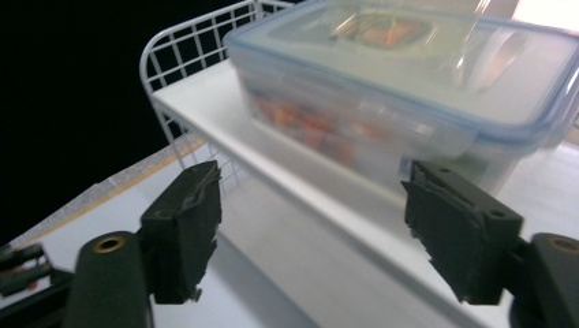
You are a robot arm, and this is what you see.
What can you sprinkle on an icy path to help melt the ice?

Salt

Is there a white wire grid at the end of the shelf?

Yes, a white wire grid stands at the end of the shelf.

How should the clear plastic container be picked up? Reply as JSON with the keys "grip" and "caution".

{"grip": "Hold the body firmly on opposite sides, not just by the lid", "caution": "Keep it level so the contents don't shift or spill"}

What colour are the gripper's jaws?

Black

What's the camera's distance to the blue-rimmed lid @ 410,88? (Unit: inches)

5.4 inches

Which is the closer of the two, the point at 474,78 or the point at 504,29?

the point at 474,78

